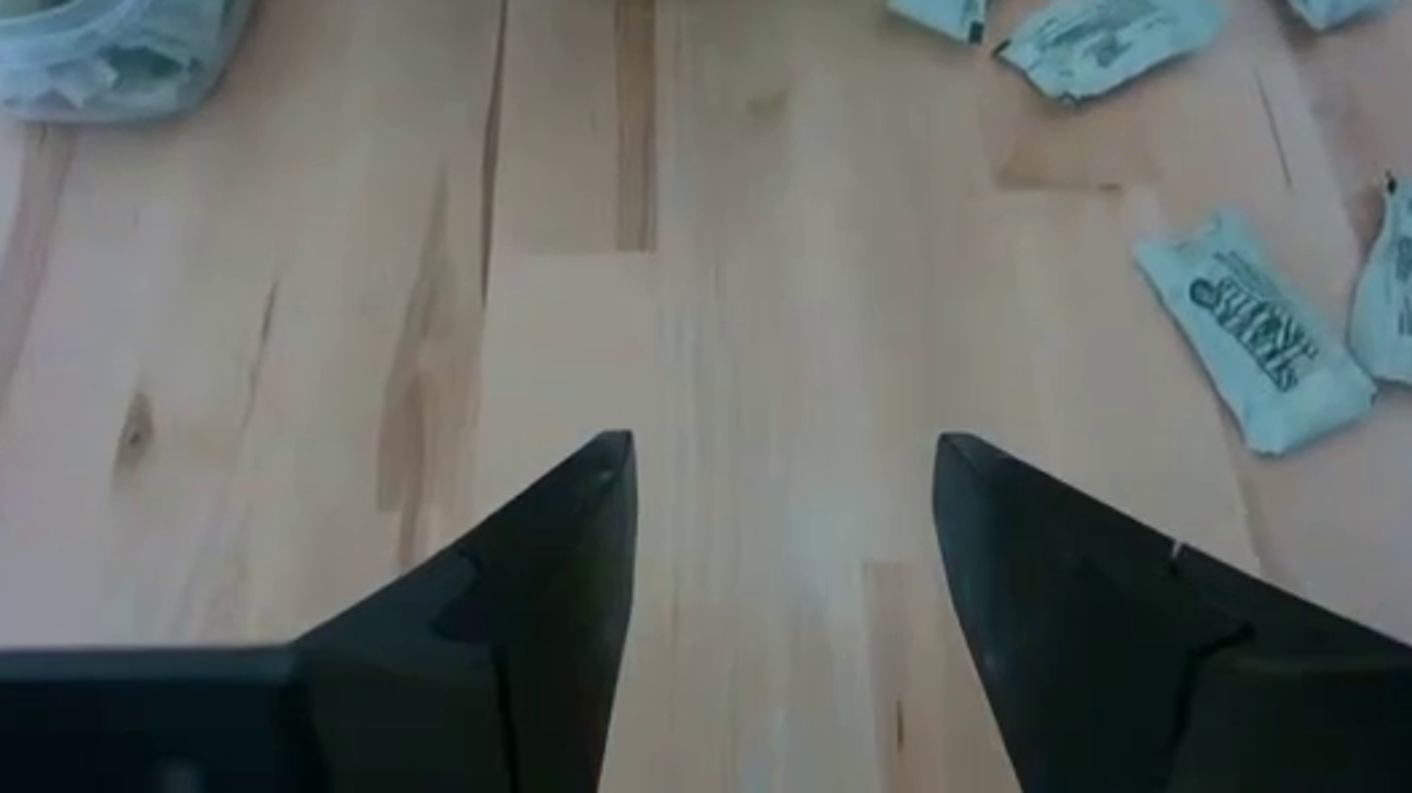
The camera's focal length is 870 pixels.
Relative to the camera, the pale green paper sachet located at (1295, 387) sits at a depth of 0.198 m.
The longest measurement of the pale green paper sachet located at (1295, 387) is around 0.055 m.
